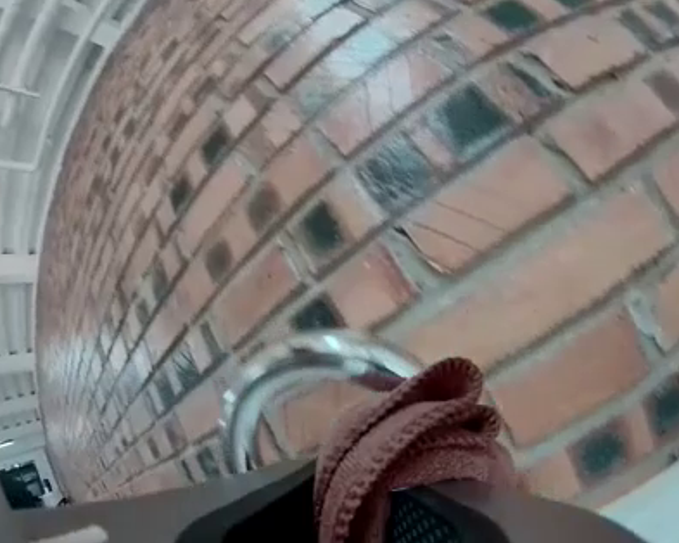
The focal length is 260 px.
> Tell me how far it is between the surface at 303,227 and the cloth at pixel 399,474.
approximately 7.7 in
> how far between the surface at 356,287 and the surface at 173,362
approximately 10.9 in
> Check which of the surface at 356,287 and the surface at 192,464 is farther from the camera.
the surface at 192,464
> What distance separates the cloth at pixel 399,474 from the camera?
approximately 2.5 in
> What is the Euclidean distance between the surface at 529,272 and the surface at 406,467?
approximately 5.7 in
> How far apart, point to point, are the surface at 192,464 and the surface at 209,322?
approximately 8.9 in
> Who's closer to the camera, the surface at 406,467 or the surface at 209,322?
the surface at 406,467
